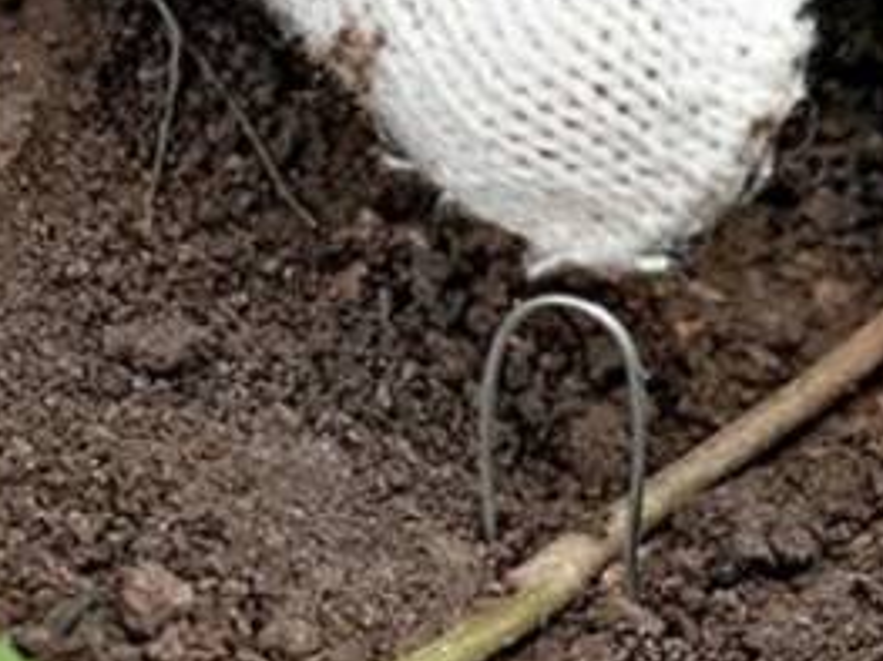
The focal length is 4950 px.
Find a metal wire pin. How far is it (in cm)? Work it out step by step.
Location: (632, 414)
Edge pixels: (535, 300), (632, 595)
Apparent size = √((632 - 535)² + (595 - 300)²) = 311 px
Physical size ≈ 3.5 cm
Depth = focal length · physical size / apparent size = 4950 · 3.5 / 311 = 55.7 cm
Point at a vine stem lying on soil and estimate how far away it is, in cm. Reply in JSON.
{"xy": [512, 608], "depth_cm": 56.4}
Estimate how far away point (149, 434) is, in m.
0.58
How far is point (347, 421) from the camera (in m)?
0.59
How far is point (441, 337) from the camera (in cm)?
60.8
